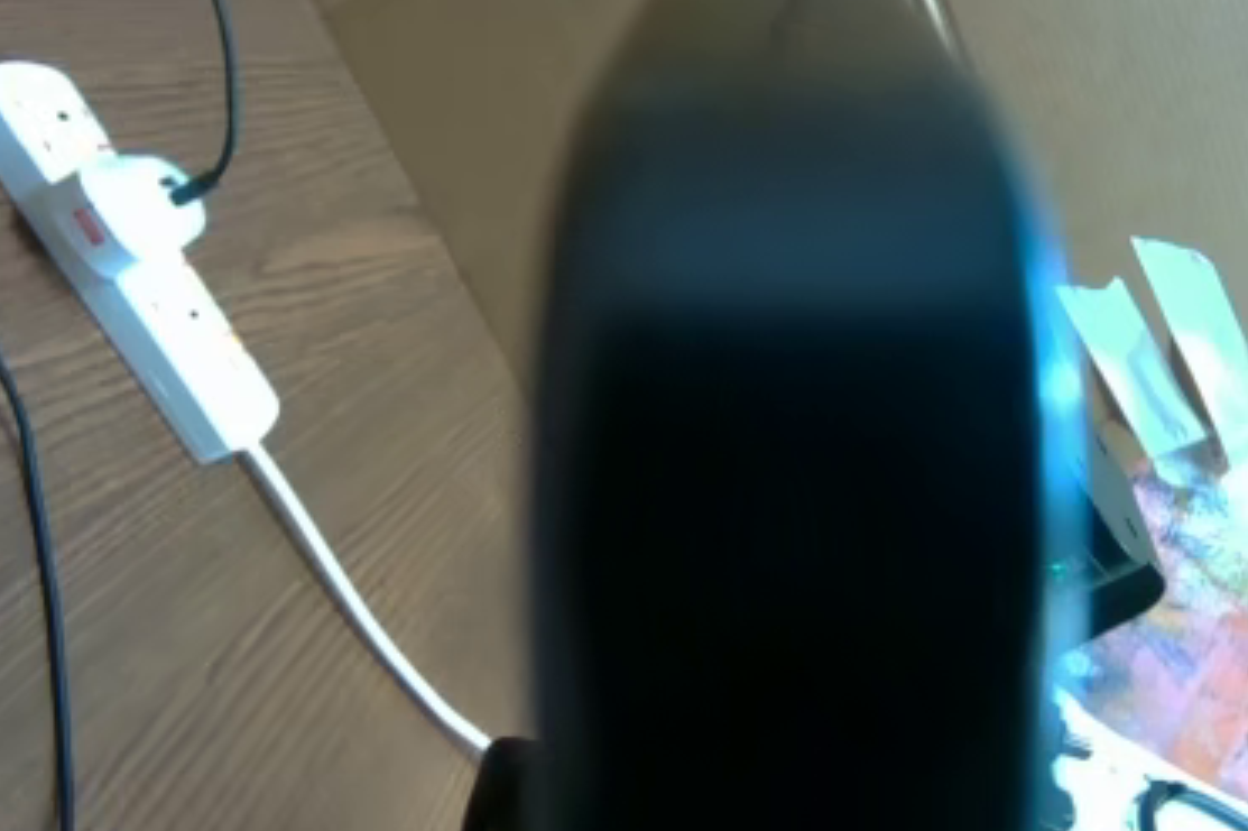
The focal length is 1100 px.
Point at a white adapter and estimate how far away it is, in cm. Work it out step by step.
Position in the image: (92, 196)
Edge pixels: (77, 288), (196, 205)
Span in the image = √((196 − 77)² + (288 − 205)²) = 145 px
Actual span ≈ 6.9 cm
Depth = focal length × actual span ÷ span in the image = 1100 × 6.9 ÷ 145 = 52.3 cm
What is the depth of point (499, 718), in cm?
76.1
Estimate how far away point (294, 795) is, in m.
0.56
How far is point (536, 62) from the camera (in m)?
0.87
